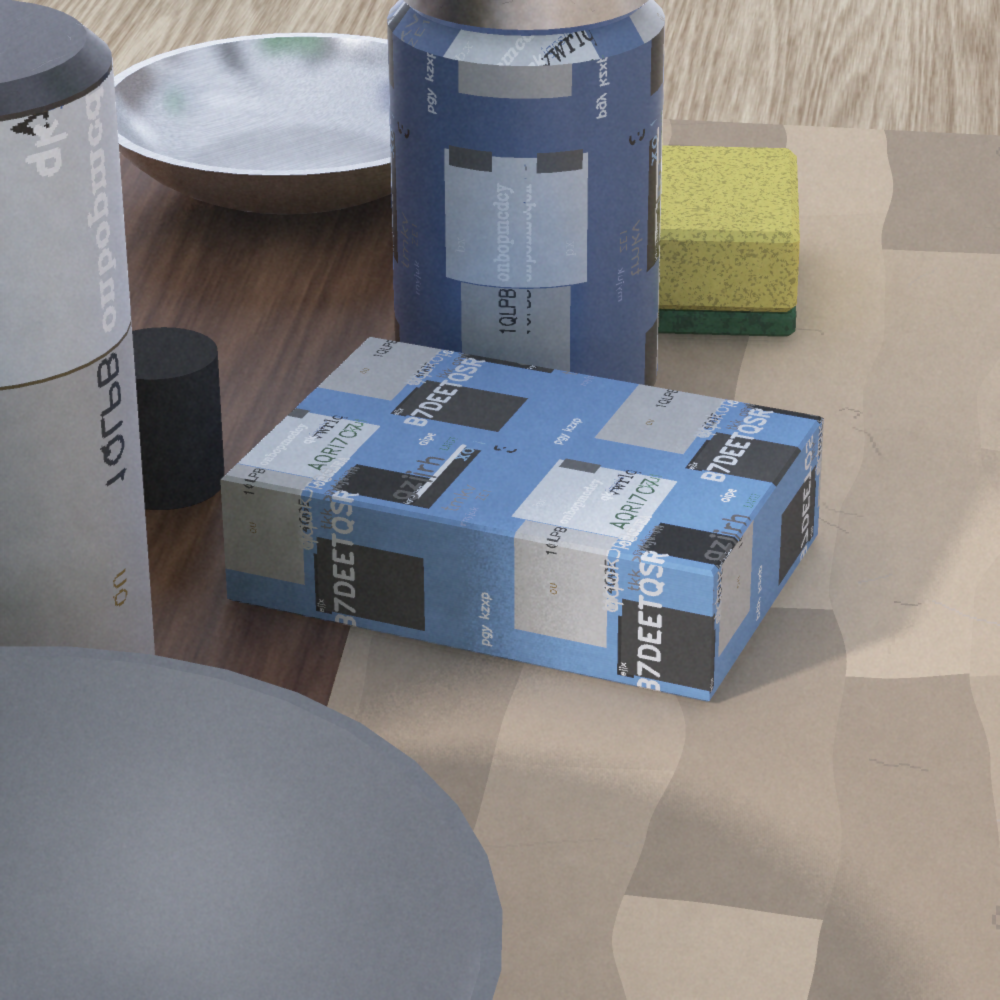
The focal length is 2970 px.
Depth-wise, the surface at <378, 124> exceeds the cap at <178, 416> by 192 mm.
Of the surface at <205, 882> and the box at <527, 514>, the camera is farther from the box at <527, 514>.
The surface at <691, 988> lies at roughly 491 mm from the camera.
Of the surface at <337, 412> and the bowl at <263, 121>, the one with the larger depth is the bowl at <263, 121>.
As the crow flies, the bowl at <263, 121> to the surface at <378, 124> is 32 mm.
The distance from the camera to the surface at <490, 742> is 557 mm.
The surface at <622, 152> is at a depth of 632 mm.
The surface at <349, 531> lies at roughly 582 mm from the camera.
